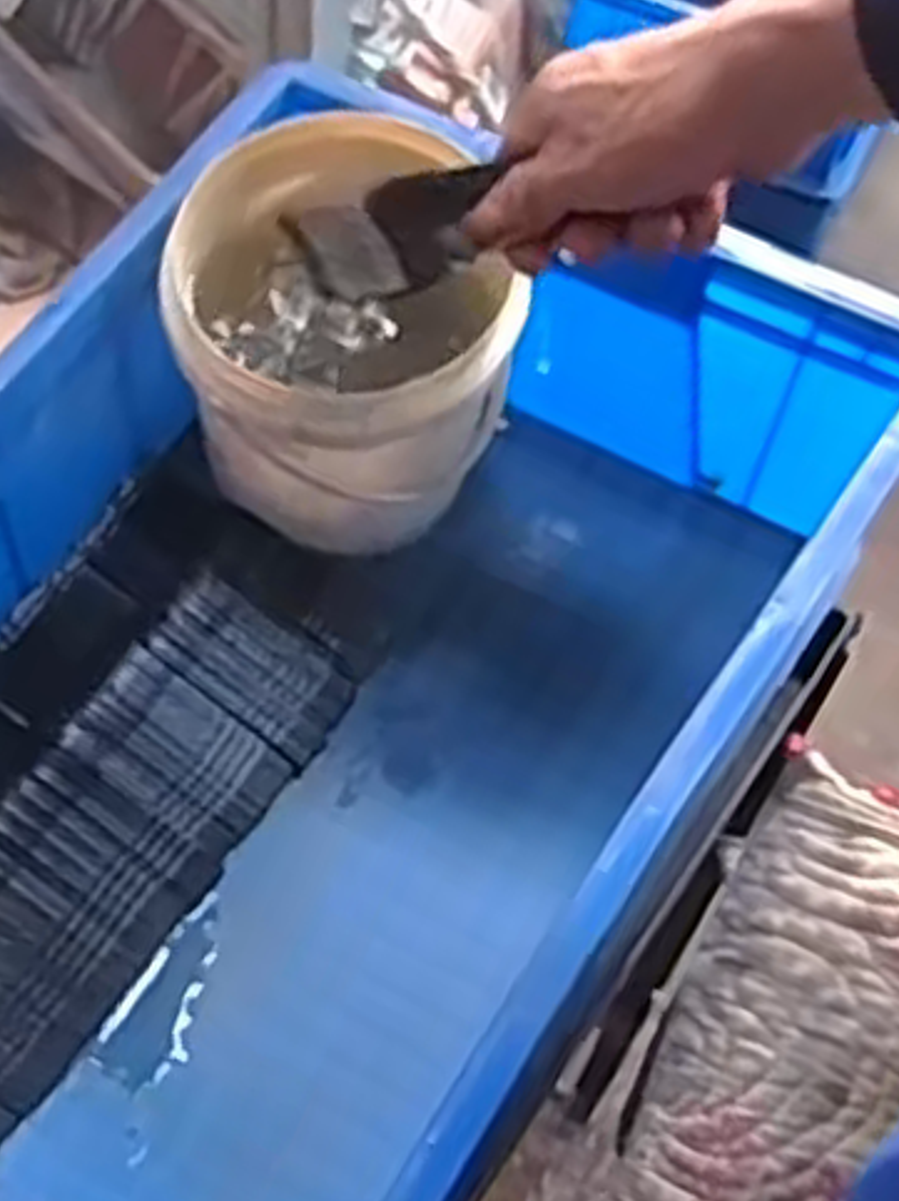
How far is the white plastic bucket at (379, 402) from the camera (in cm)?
69.2
